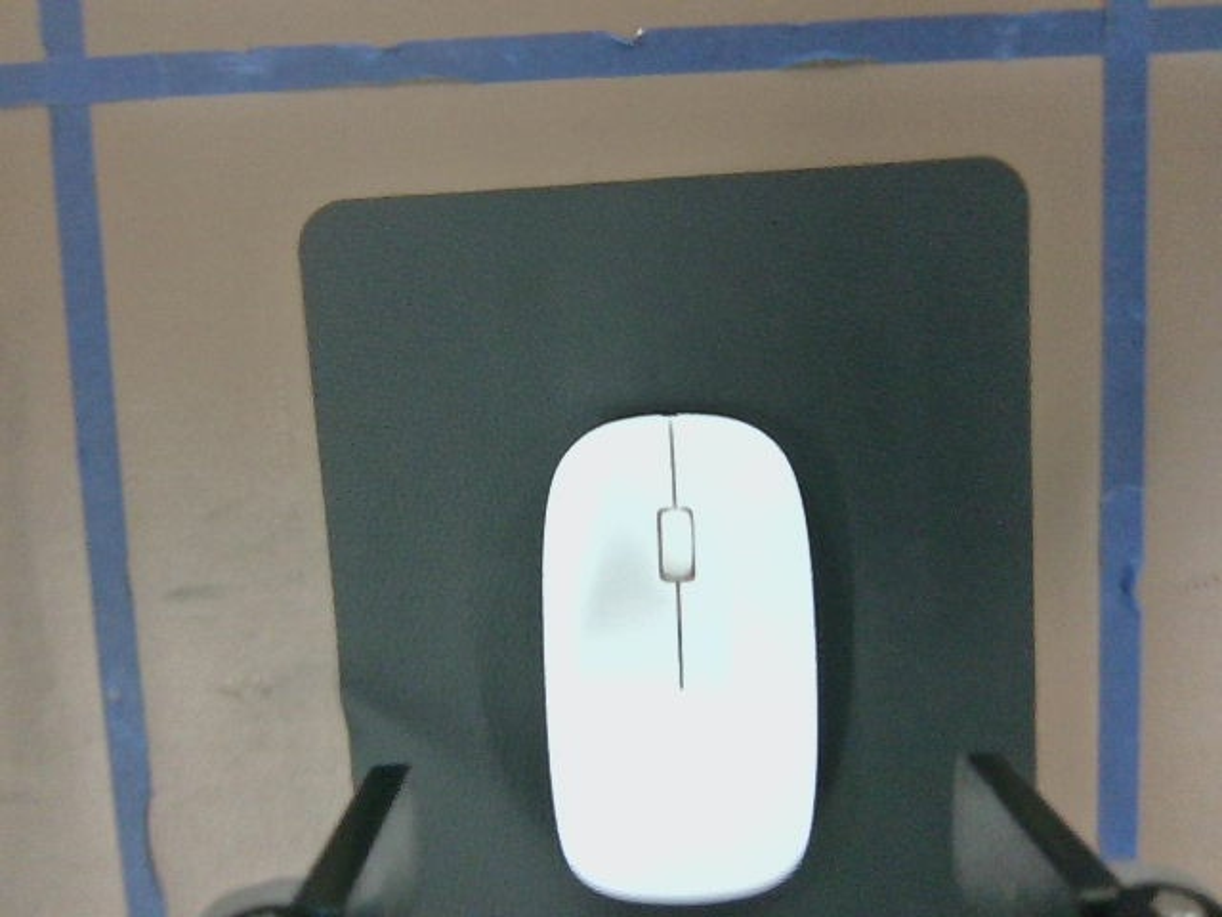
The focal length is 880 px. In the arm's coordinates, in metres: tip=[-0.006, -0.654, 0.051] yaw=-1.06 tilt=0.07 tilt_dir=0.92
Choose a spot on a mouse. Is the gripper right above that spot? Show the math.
Mouse: pixel (680, 669)
Going straight down, the gripper lands at: (676, 730)
Offset right in the picture ≈ 0.002 m
Offset up in the picture ≈ 0.013 m
Picture right, in the arm's axes = (cos(yaw), sin(yaw)) = (cos(-1.06), sin(-1.06)) = (0.489, -0.872)
Picture up, in the arm's axes = (-sin(yaw), cos(yaw)) = (0.872, 0.489)
Move = offset right × picture right + offset up × picture up = 0.002 × (0.489, -0.872) + 0.013 × (0.872, 0.489) = (0.012, 0.005) m
New position = tip + move = (-0.006, -0.654) + (0.012, 0.005) = (0.006, -0.649) m
Distance to move = √(0.012² + 0.005²) = 0.013 m
Lined up (within 0.02 m)? 0.013 < 0.02, so yes
